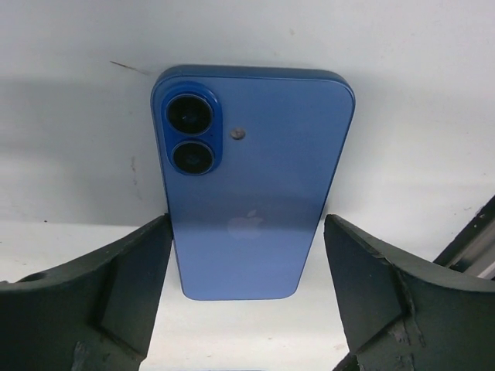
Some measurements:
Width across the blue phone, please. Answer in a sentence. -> A grasp on the blue phone requires a jaw opening of about 7.0 cm.
